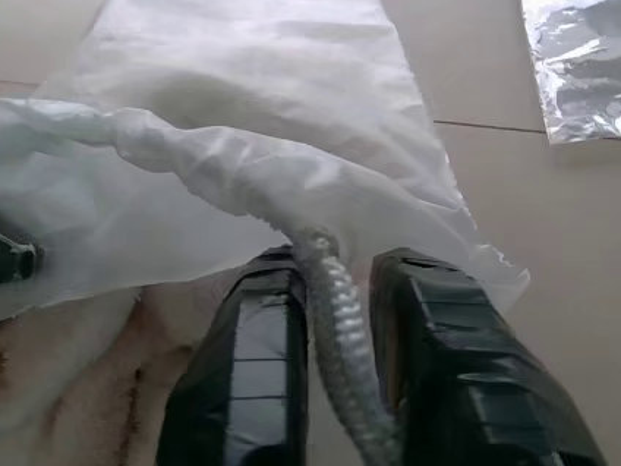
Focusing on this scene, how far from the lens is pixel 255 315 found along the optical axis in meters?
0.07

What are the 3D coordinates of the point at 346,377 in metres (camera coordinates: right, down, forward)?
(0.004, 0.018, 0.076)

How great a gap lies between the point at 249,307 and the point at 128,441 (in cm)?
8.4

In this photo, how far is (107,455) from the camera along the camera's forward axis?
133mm

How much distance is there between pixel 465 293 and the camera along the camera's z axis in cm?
7.4

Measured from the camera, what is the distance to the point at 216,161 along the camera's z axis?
0.09 m

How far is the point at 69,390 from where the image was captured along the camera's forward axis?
13.0 cm

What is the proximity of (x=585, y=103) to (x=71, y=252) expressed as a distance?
8.57 inches

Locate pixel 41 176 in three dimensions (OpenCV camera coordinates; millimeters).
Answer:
(-53, -11, 111)

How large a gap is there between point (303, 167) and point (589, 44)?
0.733 feet

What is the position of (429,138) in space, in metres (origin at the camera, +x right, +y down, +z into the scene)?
(0.032, -0.026, 0.161)

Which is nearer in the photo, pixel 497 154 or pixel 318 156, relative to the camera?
pixel 318 156

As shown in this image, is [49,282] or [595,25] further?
[595,25]

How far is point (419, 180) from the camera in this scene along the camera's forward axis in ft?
0.47

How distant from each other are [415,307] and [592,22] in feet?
0.83

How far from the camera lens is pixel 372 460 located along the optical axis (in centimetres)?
7.3

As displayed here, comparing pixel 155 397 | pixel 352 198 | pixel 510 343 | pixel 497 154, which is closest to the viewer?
pixel 510 343

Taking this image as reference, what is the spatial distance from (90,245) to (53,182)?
0.01 meters

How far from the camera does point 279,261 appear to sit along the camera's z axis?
3.33 inches

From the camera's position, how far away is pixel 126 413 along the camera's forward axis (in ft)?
0.44

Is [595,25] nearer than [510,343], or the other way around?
[510,343]

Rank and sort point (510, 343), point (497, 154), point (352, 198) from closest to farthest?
point (510, 343)
point (352, 198)
point (497, 154)
